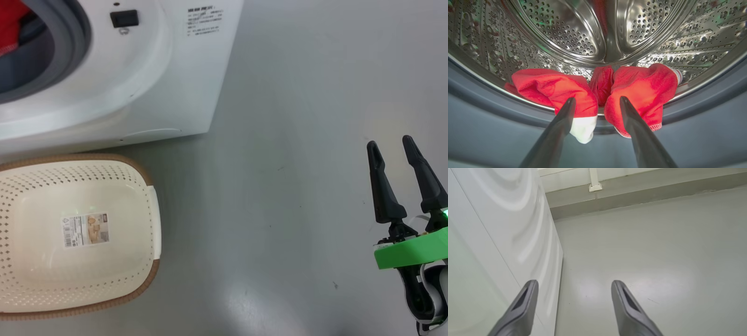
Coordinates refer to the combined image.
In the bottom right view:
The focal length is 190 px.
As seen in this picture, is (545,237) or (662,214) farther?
(662,214)

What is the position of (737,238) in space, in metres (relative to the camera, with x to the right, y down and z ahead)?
(0.484, -0.046, 0.712)

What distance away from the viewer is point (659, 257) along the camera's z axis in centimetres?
69.7

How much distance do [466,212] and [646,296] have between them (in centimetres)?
51.7

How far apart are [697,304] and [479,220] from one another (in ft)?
1.84

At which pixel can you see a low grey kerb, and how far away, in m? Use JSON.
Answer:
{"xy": [667, 184], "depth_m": 0.970}

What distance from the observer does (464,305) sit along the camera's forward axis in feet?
0.90

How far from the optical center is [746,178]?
3.146ft

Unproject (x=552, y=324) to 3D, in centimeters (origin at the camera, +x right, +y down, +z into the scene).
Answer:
(-12.2, 20.0, 49.4)

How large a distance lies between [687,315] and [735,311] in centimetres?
11.5

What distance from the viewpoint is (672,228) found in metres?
0.82

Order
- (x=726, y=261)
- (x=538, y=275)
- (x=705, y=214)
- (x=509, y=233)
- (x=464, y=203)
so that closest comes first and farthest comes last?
(x=464, y=203) → (x=509, y=233) → (x=538, y=275) → (x=726, y=261) → (x=705, y=214)

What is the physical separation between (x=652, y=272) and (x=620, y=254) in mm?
143

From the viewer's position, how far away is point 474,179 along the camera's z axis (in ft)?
0.76

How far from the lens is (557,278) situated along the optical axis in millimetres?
625

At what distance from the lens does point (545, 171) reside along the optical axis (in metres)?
0.96

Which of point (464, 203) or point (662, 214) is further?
point (662, 214)

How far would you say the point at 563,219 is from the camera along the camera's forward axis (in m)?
1.02
